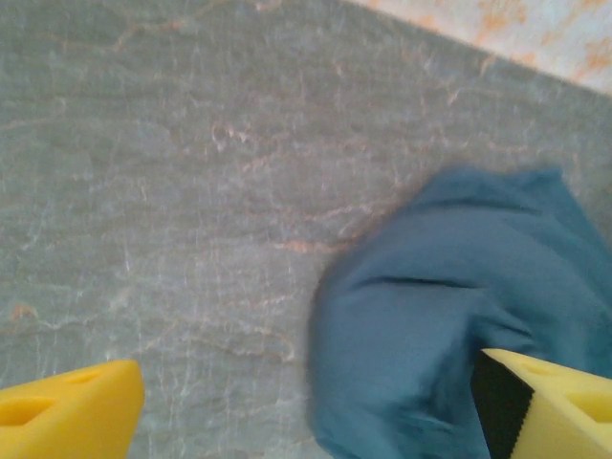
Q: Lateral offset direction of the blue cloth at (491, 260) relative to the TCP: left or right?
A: right
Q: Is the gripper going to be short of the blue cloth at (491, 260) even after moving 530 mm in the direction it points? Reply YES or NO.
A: NO
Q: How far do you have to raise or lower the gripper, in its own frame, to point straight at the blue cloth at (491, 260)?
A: down: 104 mm
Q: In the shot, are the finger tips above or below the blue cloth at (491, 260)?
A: below
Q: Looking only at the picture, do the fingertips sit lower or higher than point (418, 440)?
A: higher
